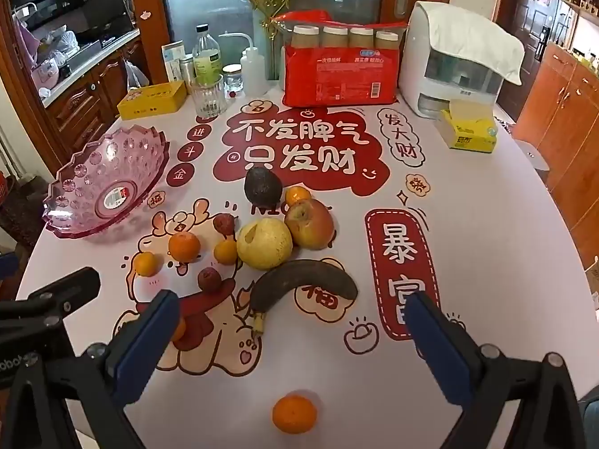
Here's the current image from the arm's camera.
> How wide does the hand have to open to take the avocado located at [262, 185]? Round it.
6 centimetres.
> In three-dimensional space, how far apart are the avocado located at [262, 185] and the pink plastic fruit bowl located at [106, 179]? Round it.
35 centimetres.
